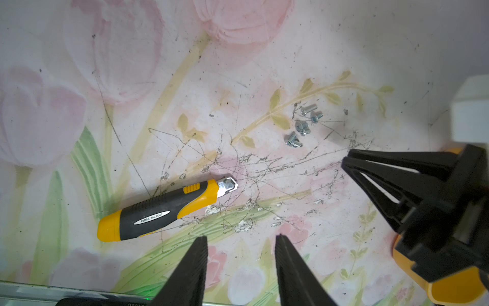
the yellow-black utility knife @ (133, 222)/the screw @ (304, 110) farther from lens - The screw
the yellow-black utility knife @ (133, 222) physical width - 33 mm
